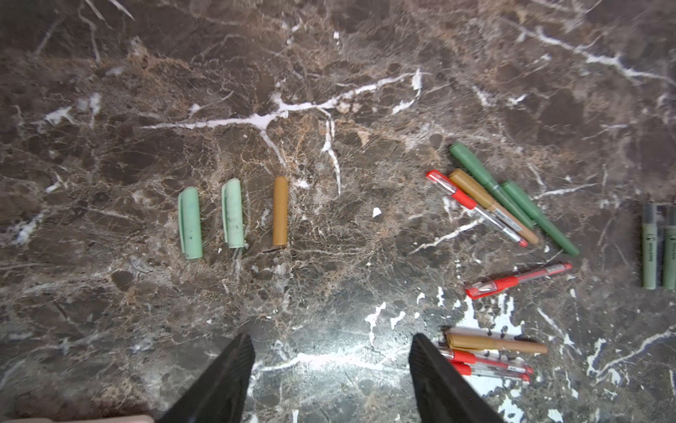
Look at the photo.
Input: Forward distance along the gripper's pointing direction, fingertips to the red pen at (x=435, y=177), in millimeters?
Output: approx. 181 millimeters
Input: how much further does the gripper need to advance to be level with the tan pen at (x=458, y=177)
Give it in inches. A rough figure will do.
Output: approx. 7 inches
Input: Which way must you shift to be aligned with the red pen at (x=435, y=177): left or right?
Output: right
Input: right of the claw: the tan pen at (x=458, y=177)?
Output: yep
